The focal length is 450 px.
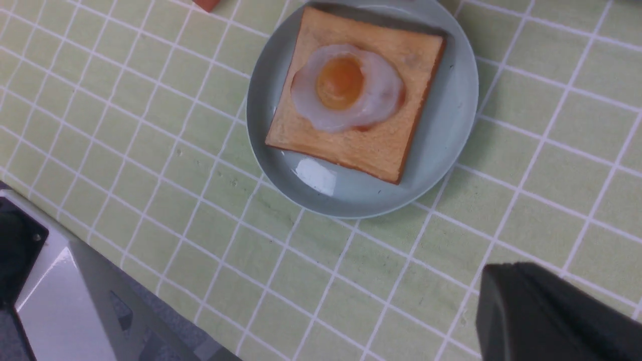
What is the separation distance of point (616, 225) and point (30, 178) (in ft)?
1.78

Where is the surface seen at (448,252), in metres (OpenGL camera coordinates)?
(0.087, -0.047, -0.336)

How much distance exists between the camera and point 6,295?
0.46 metres

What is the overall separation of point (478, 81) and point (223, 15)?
0.24m

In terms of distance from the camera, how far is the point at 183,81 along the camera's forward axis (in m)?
0.43

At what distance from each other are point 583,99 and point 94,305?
1.516ft

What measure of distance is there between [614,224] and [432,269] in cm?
12.3

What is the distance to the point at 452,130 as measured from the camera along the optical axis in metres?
0.34

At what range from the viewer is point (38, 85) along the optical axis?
49.8 cm

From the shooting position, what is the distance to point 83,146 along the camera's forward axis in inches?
18.37

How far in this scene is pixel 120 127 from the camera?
454 mm

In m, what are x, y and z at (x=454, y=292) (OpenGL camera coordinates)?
(0.090, -0.075, -0.332)

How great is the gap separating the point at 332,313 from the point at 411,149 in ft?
0.47

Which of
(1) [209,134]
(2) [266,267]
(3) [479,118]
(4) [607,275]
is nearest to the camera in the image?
(4) [607,275]

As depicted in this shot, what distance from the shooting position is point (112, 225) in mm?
444

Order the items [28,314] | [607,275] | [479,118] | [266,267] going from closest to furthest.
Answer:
[607,275]
[479,118]
[266,267]
[28,314]

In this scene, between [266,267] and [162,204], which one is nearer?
[266,267]

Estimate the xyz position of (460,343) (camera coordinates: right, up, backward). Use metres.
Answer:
(0.093, -0.110, -0.326)

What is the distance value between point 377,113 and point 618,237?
182 mm

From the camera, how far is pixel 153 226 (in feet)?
1.40

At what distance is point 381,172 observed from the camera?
13.39 inches

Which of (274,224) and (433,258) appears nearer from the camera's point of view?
(433,258)

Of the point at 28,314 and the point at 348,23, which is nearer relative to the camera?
the point at 348,23
